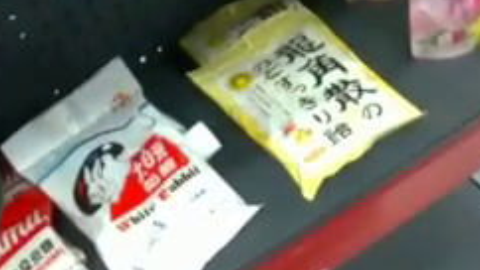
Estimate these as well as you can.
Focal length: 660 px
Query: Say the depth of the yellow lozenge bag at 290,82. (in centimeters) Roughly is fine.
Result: About 62cm
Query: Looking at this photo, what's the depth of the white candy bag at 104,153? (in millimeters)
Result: About 595mm
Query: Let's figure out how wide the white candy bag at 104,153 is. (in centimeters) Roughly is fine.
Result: About 13cm
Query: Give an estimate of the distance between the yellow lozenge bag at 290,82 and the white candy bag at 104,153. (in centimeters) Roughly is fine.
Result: About 19cm
